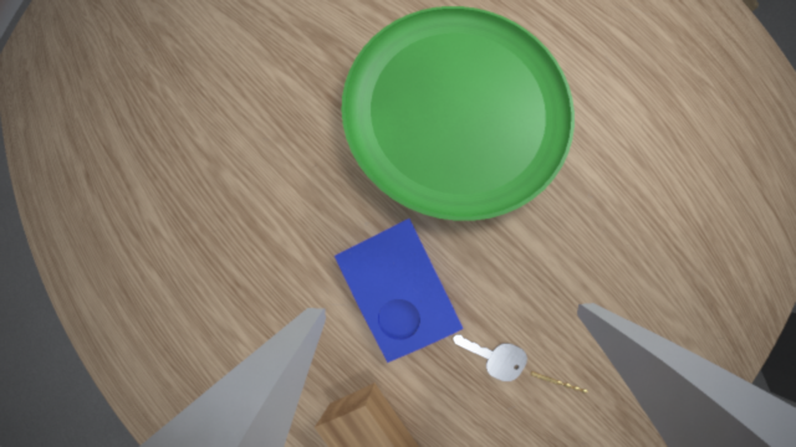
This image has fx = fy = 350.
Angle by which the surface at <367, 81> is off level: 23 degrees
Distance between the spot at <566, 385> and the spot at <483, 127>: 19.7 centimeters
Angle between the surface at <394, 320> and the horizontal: 0 degrees
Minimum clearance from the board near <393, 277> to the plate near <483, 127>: 0.7 centimeters
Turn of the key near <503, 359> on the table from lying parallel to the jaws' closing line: 27 degrees
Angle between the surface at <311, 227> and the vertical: 90 degrees
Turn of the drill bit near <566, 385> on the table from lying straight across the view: 24 degrees
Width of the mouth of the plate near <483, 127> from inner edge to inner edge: 15.7 centimeters
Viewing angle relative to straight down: 6 degrees
